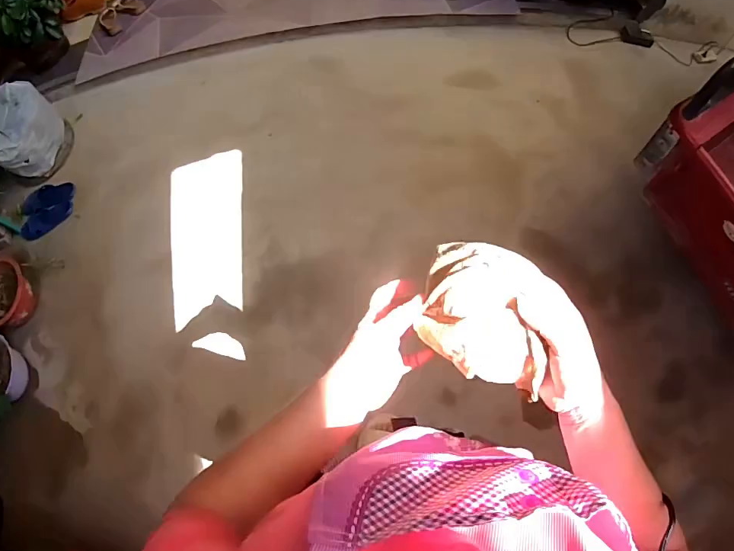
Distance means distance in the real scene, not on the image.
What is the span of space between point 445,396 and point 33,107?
5.765 feet

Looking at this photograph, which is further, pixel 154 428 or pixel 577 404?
pixel 154 428

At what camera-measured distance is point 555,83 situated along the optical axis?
5.275 feet

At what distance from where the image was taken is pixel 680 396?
119.2cm

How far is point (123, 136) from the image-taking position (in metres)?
1.62

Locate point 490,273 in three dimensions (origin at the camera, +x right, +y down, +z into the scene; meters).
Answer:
(0.105, -0.002, 0.391)

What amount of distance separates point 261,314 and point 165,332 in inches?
12.15

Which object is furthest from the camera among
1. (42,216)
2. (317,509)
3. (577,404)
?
(42,216)

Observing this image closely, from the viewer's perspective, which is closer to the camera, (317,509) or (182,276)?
(317,509)

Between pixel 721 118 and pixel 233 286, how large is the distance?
1.46 metres

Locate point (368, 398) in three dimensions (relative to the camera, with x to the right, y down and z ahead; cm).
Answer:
(0.1, 11.3, 42.3)

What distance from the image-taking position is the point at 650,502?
325mm

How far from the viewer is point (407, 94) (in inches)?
67.16

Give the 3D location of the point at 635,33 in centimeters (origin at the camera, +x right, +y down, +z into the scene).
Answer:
(116.4, -107.0, 160.6)

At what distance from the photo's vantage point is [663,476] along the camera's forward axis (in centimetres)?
122.4

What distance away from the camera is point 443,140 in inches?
64.63

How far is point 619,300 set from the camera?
1.37 metres

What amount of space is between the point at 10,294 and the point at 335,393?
1515 millimetres

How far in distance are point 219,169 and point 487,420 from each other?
45.14 inches

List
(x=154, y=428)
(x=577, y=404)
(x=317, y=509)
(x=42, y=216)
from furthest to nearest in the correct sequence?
(x=42, y=216), (x=154, y=428), (x=577, y=404), (x=317, y=509)

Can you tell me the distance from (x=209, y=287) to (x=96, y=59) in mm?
1157

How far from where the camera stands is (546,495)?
257 mm
